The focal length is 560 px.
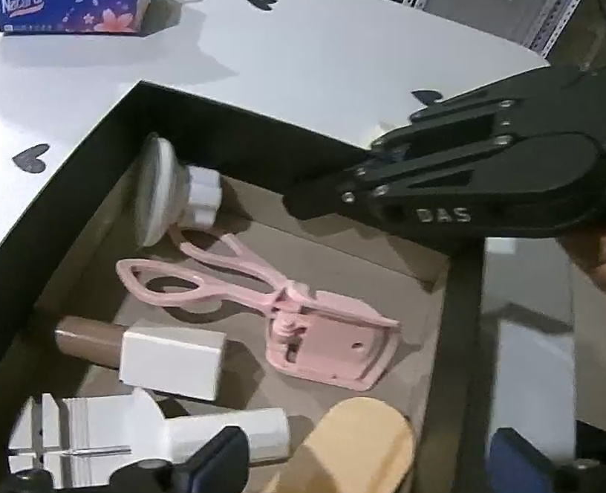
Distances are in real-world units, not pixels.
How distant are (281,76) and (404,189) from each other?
0.210 m

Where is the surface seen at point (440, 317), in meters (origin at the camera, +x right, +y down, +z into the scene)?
(0.066, 0.034, 0.261)

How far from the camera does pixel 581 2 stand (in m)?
1.241

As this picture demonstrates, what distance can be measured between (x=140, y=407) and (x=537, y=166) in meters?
0.167

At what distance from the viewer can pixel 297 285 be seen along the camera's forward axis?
0.230 m

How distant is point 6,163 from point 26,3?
0.146 metres

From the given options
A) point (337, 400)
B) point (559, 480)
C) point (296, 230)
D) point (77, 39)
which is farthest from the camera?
point (77, 39)

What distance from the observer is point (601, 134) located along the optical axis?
16.8cm

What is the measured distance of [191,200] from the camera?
0.249 meters

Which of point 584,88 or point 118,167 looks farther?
point 118,167

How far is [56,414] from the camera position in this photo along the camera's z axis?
186 millimetres

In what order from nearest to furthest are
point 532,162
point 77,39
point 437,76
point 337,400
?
1. point 532,162
2. point 337,400
3. point 77,39
4. point 437,76

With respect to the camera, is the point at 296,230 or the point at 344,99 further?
the point at 344,99

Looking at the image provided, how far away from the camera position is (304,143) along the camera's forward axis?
0.247 m

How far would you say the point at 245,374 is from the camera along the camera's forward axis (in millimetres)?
234

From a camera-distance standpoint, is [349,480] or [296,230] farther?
[296,230]

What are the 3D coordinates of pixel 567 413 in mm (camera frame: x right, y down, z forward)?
(136, 85, 255)

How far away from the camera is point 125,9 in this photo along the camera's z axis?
36.4 cm

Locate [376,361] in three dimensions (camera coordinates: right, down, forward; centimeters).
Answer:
(3.1, 4.9, 23.5)

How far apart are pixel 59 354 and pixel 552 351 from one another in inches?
9.83

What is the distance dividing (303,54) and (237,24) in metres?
0.063

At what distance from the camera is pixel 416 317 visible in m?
0.269

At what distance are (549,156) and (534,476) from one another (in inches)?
4.52
